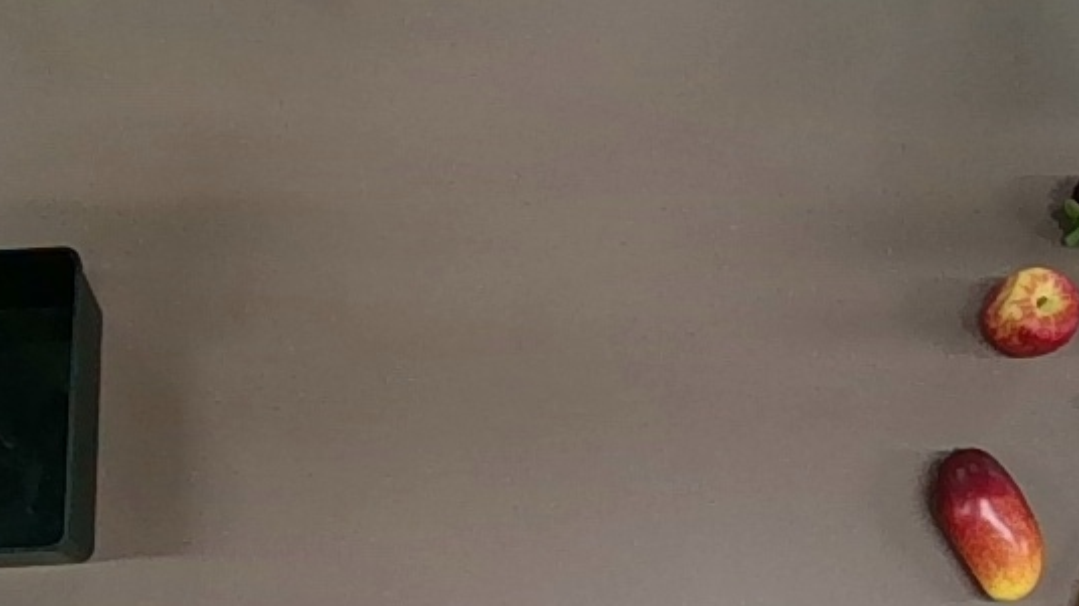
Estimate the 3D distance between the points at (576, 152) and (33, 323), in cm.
49.8
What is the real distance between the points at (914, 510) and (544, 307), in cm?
34.8
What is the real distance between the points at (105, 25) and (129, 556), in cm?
50.3
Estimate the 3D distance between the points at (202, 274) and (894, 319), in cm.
60.1
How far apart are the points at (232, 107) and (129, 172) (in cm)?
11.0
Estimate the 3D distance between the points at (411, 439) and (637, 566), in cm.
21.2
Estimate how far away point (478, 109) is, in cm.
119.3
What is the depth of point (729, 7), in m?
1.229
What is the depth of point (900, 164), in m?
1.174
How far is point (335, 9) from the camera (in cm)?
122.5
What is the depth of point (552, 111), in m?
1.190
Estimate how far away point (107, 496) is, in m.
1.072
